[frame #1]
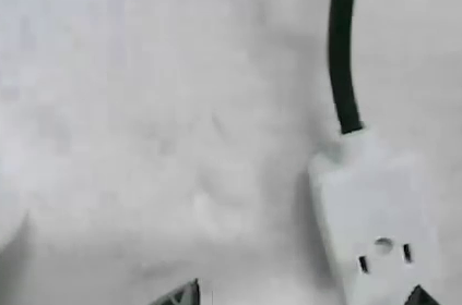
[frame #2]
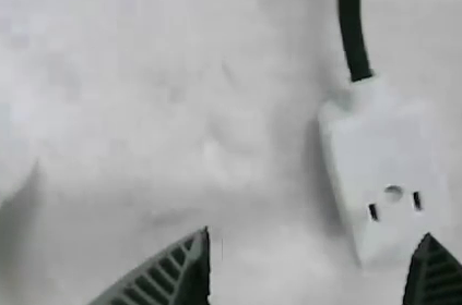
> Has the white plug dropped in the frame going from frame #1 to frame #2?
no
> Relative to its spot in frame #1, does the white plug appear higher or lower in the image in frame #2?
higher
